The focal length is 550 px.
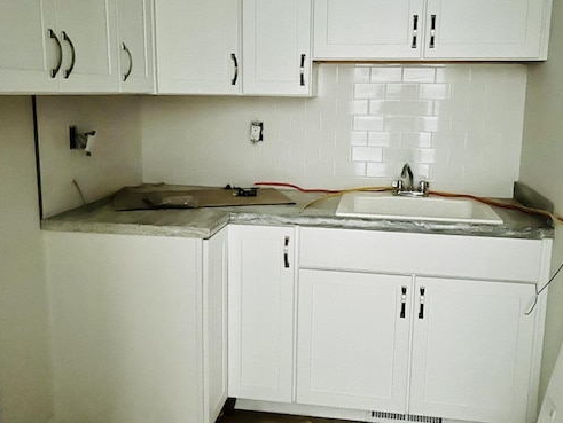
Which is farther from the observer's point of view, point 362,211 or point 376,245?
point 362,211

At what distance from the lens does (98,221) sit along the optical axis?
203 cm

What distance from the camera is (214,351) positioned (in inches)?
84.6

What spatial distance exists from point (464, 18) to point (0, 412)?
2.23m

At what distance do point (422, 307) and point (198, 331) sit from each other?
0.86 metres

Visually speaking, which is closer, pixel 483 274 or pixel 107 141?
pixel 483 274

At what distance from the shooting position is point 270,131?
2.73 metres

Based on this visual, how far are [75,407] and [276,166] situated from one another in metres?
1.38

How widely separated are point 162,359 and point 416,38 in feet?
5.26

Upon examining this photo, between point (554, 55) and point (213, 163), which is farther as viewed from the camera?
point (213, 163)

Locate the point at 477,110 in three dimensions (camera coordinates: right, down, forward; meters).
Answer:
(0.91, -0.47, 2.53)

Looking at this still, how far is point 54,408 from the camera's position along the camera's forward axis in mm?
2199

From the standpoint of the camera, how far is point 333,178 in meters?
2.71

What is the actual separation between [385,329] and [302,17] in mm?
1313

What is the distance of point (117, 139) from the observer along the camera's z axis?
2.60 meters

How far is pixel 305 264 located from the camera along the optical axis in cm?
220

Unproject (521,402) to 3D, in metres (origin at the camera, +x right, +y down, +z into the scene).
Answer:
(0.93, 0.74, 2.15)

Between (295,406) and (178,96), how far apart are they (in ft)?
5.19

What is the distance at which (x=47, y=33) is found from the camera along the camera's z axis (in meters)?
1.54

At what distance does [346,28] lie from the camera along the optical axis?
225 centimetres

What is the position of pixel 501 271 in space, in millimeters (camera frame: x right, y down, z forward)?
(830, 224, 2070)
